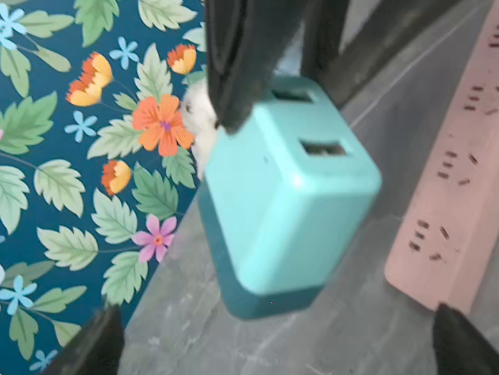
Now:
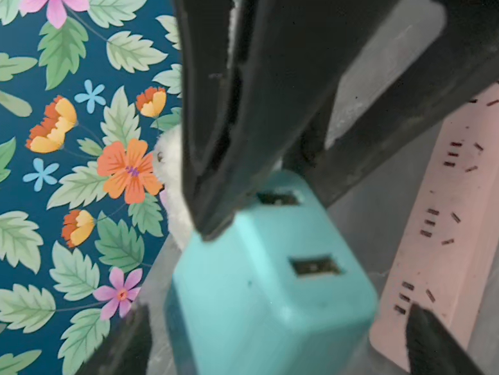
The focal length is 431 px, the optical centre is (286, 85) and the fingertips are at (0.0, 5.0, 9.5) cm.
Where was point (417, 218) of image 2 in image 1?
[435, 161]
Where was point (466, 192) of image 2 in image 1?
[485, 134]
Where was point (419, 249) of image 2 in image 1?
[436, 190]
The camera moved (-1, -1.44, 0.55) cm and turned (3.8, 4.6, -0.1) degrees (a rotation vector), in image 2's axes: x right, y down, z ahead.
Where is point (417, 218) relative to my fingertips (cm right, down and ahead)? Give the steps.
Same point in image 1: (435, 161)
Lens distortion: small, but non-square pixels can throw off triangulation
Estimated depth ≈ 26.5 cm
Right of the camera ≈ 8.1 cm
Down from the camera ≈ 7.7 cm
From the fingertips = (right, down, depth) - fingertips = (8.1, 7.7, 26.5) - (0.0, 5.0, 9.5) = (8.1, 2.7, 17.0) cm
Between the fingers? no
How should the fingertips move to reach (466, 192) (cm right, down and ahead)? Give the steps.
Same point in image 1: (485, 134)
Lens distortion: small, but non-square pixels can throw off triangulation
Estimated depth ≈ 25.1 cm
Right of the camera ≈ 10.5 cm
Down from the camera ≈ 5.8 cm
From the fingertips = (right, down, depth) - fingertips = (10.5, 5.8, 25.1) - (0.0, 5.0, 9.5) = (10.5, 0.8, 15.6) cm
Between the fingers? no
